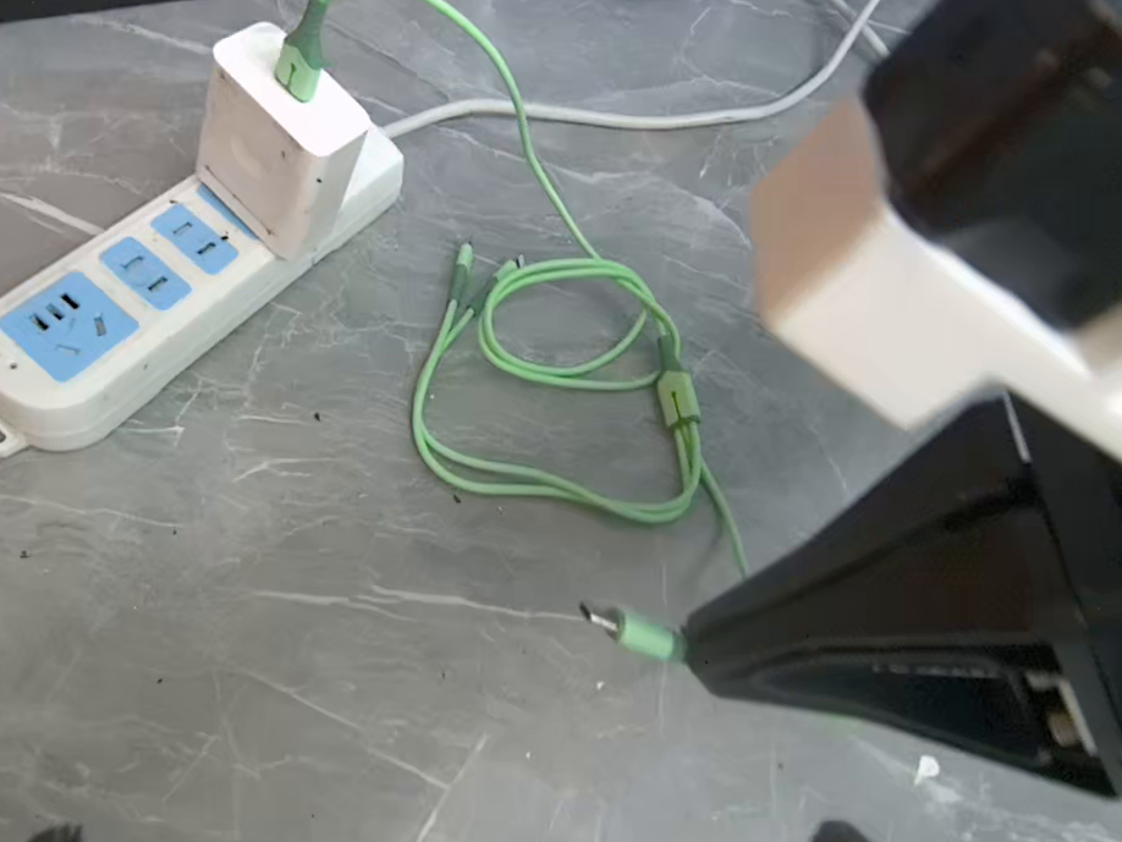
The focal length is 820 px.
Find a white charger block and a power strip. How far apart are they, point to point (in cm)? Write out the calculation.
White charger block: at (275, 147), depth: about 28.5 cm
Power strip: at (113, 319), depth: about 28.9 cm
Gap in the image plane: about 8.0 cm
Depth gap = 28.9 - 28.5 = 0.4 cm
Distance = sqrt(gap in the image plane^2 + depth gap^2) = sqrt(8.0^2 + 0.4^2) = 8.0 cm
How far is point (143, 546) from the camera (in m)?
0.28
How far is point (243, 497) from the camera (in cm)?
29.8
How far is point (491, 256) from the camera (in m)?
0.39
